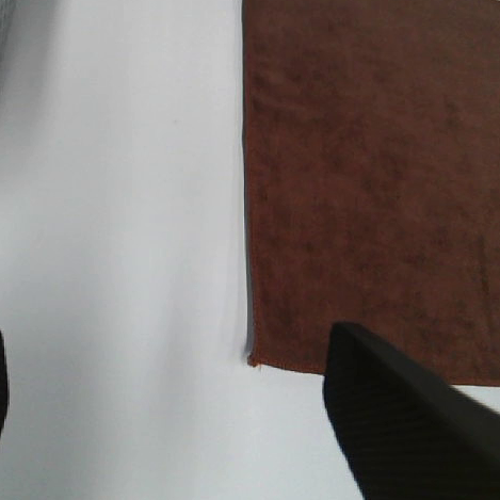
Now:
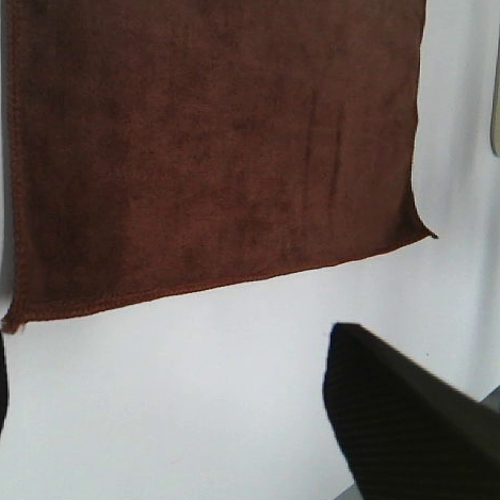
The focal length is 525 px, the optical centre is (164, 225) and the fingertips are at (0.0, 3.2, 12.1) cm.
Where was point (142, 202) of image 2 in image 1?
[335, 306]
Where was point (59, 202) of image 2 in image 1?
[279, 299]
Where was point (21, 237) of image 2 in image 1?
[257, 318]
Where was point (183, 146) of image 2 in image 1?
[363, 271]
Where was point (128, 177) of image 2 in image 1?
[324, 288]
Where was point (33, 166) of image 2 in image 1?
[263, 277]
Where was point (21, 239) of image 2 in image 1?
[257, 319]
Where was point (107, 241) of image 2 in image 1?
[312, 328]
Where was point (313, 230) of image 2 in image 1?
out of view
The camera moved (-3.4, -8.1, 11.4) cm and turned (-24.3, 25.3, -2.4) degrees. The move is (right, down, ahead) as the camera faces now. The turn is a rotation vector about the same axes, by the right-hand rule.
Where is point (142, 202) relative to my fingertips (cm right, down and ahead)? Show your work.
In image 1: (335, 306)
Lens distortion: small
With the camera's turn undone = (335, 306) rotated by (24.3, -25.3, 2.4) degrees = (96, 79)
Disparity in y = 79 - 202 = -123 px
Pixels from centre = 79 - 225 = -146 px
Depth = (focal length * move down - pixels from centre * move ahead) / disparity = (525 * (-8.1) - (-146) * 11.4) / (-123) = (-4252.5 - (-1664.4)) / (-123) = -2588.1 / (-123) = 21.0 cm
Right of the camera = (x - centre x) * depth / focal length = (142 - 164) * 21.0 / 525 = -0.9 cm
Down from the camera = (y - centre y) * depth / focal length = (202 - 225) * 21.0 / 525 = -0.9 cm
From the fingertips = (right, down, depth) - fingertips = (-0.9, -0.9, 21.0) - (0.0, 3.2, 12.1) = (-0.9, -4.1, 8.9) cm
If I closed now, would that point be between the fingertips? no
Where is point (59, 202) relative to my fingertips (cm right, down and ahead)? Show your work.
In image 1: (279, 299)
Lens distortion: small
With the camera's turn undone = (279, 299) rotated by (24.3, -25.3, 2.4) degrees = (41, 68)
Disparity in y = 68 - 202 = -134 px
Pixels from centre = 68 - 225 = -157 px
Depth = (focal length * move down - pixels from centre * move ahead) / disparity = (525 * (-8.1) - (-157) * 11.4) / (-134) = (-4252.5 - (-1789.8)) / (-134) = -2462.7 / (-134) = 18.4 cm
Right of the camera = (x - centre x) * depth / focal length = (59 - 164) * 18.4 / 525 = -3.7 cm
Down from the camera = (y - centre y) * depth / focal length = (202 - 225) * 18.4 / 525 = -0.8 cm
From the fingertips = (right, down, depth) - fingertips = (-3.7, -0.8, 18.4) - (0.0, 3.2, 12.1) = (-3.7, -4.0, 6.3) cm
If I closed now, would that point be between the fingertips? no
